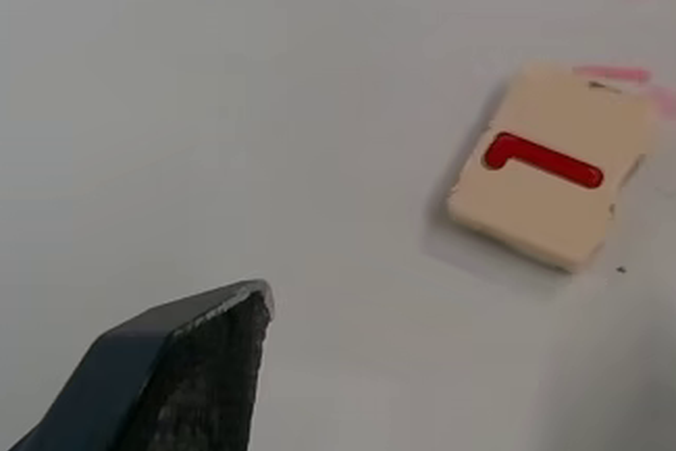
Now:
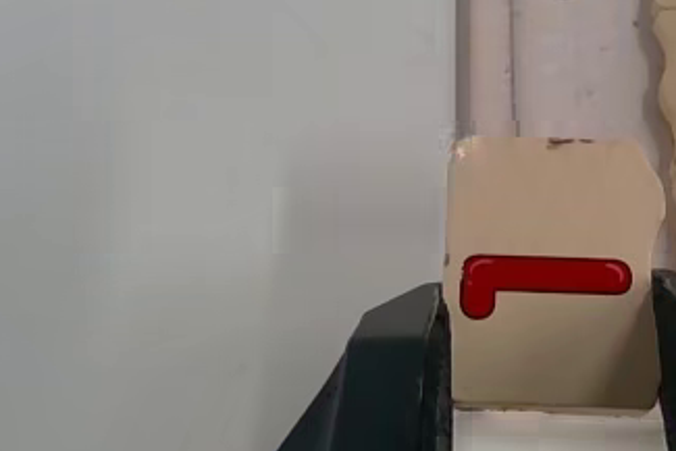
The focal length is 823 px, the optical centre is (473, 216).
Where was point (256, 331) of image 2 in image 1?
out of view
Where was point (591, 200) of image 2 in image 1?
out of view
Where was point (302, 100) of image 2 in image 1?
out of view
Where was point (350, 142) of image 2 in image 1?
out of view
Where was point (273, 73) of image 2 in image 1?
out of view
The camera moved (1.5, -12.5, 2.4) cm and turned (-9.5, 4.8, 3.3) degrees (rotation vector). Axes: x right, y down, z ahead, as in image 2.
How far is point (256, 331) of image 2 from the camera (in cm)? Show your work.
In image 1: out of view, so can't triangulate
Depth by eye ≈ 15.0 cm
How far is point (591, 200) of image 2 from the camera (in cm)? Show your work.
In image 1: out of view, so can't triangulate
Depth by eye ≈ 10.1 cm
